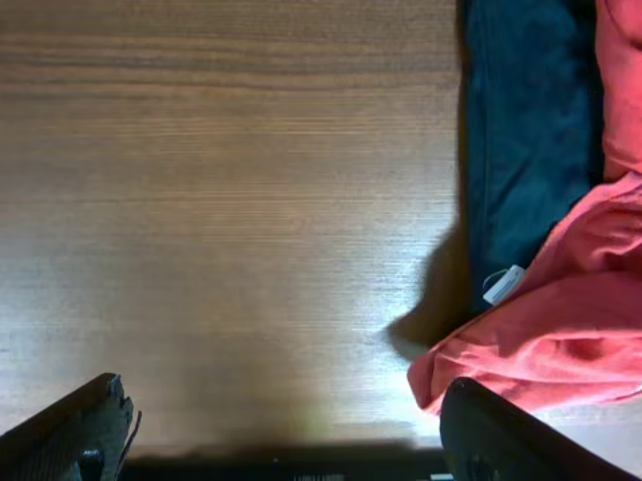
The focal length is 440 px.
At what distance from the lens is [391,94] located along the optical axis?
0.935 ft

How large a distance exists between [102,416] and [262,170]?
0.230 m

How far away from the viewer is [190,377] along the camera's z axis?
0.352m

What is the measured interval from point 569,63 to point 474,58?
0.180 ft

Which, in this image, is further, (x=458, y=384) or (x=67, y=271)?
(x=67, y=271)

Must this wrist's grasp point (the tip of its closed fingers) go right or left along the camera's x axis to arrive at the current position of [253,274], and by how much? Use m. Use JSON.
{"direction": "left", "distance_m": 0.043}

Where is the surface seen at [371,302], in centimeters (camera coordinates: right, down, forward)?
(3.8, 4.8, 34.1)

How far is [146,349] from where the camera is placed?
0.339m

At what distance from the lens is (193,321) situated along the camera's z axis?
0.333 m

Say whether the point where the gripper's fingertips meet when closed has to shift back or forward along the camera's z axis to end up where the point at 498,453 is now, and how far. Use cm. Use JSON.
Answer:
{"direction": "back", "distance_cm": 1.9}

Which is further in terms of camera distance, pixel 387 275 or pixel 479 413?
pixel 387 275

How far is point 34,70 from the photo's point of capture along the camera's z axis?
0.844 feet

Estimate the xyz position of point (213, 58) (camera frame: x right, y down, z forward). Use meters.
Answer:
(-0.068, -0.114, 0.266)

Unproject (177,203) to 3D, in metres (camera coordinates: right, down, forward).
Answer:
(-0.101, -0.026, 0.298)

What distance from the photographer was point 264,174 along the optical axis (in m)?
0.296

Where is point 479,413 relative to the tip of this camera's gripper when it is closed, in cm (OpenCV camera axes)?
(3.7, -0.3, -1.3)

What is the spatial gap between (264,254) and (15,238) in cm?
18.1

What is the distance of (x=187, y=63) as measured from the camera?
0.265 meters

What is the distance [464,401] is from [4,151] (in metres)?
0.318

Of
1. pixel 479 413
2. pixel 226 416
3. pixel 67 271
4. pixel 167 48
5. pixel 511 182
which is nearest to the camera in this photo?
pixel 479 413

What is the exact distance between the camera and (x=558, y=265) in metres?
0.303

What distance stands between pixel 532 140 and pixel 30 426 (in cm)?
29.0

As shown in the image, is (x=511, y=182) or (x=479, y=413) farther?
(x=511, y=182)

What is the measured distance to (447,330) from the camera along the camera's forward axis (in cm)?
35.7

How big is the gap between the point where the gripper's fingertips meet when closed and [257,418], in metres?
0.308

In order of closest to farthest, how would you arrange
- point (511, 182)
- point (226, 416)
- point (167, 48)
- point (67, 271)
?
1. point (167, 48)
2. point (511, 182)
3. point (67, 271)
4. point (226, 416)

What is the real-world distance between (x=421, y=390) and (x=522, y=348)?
0.249 ft
